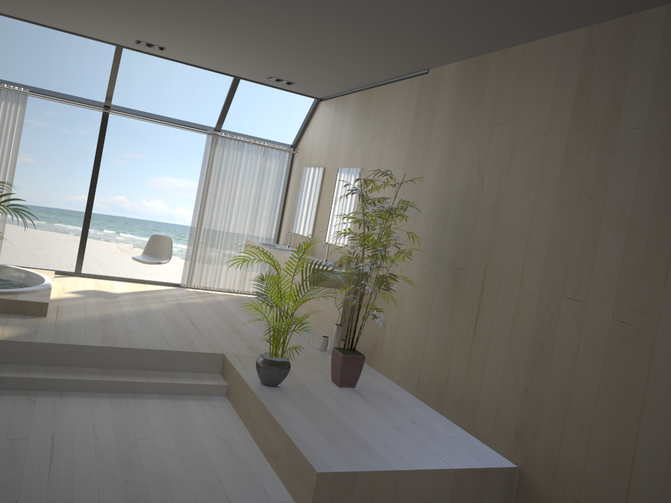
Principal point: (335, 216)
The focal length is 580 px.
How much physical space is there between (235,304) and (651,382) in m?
5.10

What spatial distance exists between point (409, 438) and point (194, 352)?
198 cm

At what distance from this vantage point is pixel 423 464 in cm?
333

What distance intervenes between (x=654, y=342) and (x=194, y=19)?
4195 mm

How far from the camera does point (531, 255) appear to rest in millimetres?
3731

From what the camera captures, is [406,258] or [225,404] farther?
[406,258]

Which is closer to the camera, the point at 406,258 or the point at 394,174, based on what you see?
the point at 406,258

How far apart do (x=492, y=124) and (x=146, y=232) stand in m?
14.6

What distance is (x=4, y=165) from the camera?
6649mm

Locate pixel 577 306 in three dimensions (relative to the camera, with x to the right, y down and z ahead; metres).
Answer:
(1.39, 0.52, 3.34)

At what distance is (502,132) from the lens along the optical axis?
4178 mm

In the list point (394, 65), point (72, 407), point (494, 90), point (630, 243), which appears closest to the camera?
point (630, 243)

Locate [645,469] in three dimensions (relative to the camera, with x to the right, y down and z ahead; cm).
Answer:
(151, 123, 282)

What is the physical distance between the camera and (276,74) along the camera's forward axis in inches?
258

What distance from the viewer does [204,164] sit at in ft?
24.7

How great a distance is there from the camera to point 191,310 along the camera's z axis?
6337 mm

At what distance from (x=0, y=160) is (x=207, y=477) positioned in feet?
16.6

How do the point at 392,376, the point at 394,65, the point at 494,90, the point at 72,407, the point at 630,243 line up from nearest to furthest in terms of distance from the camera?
the point at 630,243
the point at 72,407
the point at 494,90
the point at 392,376
the point at 394,65

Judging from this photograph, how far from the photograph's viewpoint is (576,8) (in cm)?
338

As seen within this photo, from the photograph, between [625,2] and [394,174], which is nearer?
[625,2]

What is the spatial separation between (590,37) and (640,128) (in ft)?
2.49

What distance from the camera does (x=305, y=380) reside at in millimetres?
4544

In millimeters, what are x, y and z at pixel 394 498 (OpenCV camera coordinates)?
(327, 1555, 3197)
